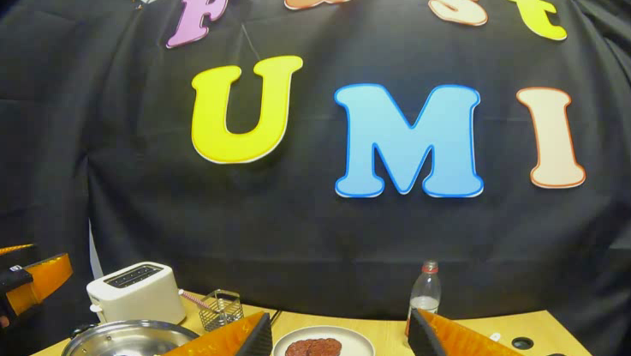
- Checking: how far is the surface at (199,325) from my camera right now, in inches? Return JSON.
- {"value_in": 20.6}
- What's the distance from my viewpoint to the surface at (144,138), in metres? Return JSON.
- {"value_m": 0.722}
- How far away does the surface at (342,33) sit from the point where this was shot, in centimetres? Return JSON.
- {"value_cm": 65.8}
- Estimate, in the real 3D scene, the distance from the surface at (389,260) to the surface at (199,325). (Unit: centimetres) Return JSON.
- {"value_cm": 49.3}
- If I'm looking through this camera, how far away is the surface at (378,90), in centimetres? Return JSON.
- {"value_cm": 62.6}
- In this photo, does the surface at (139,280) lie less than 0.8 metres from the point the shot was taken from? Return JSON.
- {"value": true}
